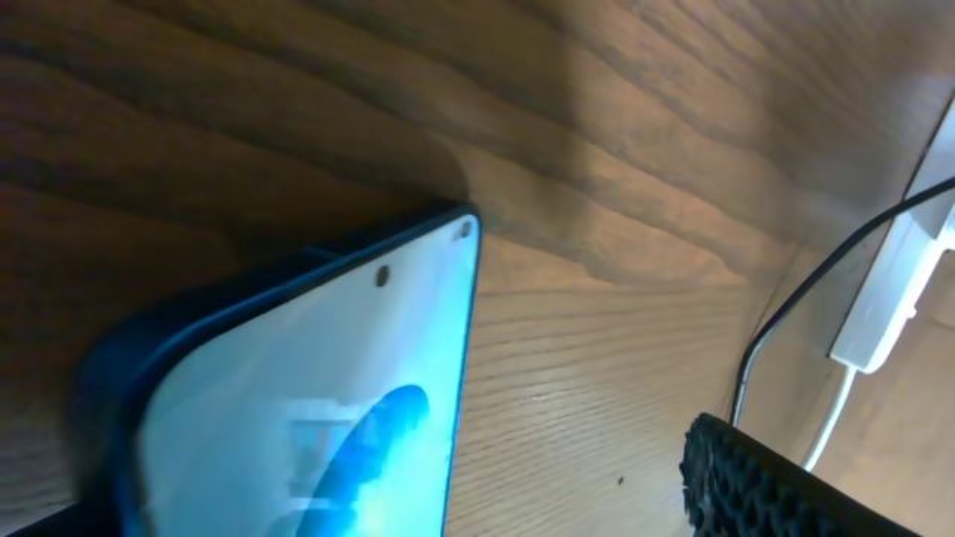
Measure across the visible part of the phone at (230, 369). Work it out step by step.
True size ≈ 7.1 cm
Opposite edges: (78, 369), (463, 369)
Size in pixels = 463 - 78 = 385 px
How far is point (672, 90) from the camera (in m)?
0.134
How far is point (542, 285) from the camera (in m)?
0.132
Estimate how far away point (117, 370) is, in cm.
6.6
